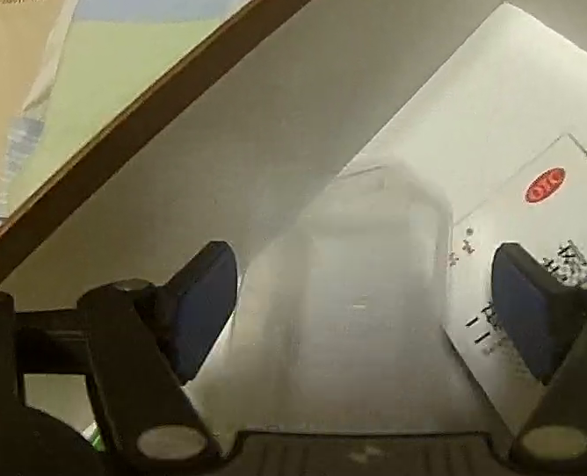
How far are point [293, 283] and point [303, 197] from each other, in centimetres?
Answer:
3.1 cm
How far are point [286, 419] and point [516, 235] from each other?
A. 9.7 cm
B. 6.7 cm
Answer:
A
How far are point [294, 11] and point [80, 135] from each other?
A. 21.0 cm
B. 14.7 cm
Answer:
B
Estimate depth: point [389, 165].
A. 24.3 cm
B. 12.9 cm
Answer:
A
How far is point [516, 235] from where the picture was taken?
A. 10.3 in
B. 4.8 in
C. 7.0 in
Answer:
C
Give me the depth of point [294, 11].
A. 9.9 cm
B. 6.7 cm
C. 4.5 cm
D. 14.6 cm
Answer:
D
